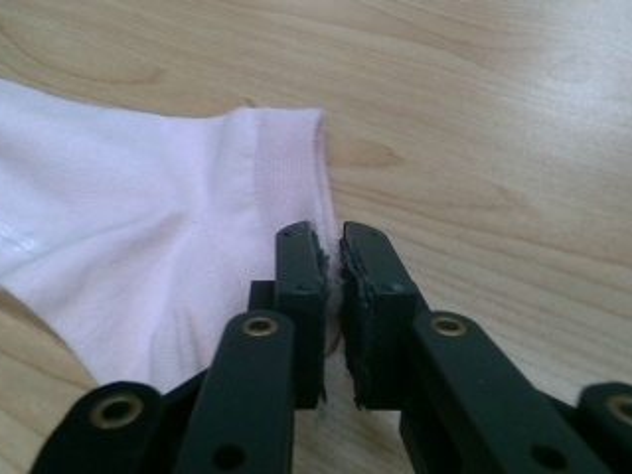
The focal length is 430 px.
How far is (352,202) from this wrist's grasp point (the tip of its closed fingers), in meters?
0.021

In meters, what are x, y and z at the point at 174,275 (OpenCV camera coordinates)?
(-0.032, 0.009, 0.097)

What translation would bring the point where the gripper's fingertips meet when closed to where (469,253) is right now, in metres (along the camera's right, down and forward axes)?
(0.038, -0.002, 0.004)

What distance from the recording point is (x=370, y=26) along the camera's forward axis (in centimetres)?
16.1

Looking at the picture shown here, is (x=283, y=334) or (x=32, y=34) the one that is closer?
(x=283, y=334)

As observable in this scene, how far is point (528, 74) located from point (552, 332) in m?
0.088

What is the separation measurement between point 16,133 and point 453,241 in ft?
0.420

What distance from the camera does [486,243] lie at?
0.387ft

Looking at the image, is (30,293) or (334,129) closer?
(30,293)

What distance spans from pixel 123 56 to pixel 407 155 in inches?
4.55

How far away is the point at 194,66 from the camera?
6.17 inches

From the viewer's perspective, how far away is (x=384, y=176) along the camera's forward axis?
12.9cm

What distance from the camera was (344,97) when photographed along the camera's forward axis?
5.71 inches

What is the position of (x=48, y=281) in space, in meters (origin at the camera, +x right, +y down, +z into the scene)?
(-0.060, 0.010, 0.093)

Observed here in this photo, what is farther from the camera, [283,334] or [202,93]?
[202,93]

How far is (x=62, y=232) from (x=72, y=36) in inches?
4.27

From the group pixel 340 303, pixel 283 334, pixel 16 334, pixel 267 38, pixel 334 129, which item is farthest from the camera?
pixel 267 38

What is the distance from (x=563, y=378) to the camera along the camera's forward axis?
101 mm

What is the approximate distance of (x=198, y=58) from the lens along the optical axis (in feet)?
0.521

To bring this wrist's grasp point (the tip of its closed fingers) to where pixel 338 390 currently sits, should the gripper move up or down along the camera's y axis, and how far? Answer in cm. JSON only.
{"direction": "down", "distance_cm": 2.8}

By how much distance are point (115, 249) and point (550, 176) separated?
11.9 cm

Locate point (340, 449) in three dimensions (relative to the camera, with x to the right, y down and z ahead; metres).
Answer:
(0.005, 0.047, 0.096)

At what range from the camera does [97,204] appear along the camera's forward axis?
11.1cm

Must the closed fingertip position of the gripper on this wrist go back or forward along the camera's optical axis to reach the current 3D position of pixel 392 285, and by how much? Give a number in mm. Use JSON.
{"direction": "back", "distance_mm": 37}

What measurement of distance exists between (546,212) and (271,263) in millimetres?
78

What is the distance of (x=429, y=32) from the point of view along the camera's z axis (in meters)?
0.158

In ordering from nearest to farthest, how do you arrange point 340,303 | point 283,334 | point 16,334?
point 283,334
point 340,303
point 16,334
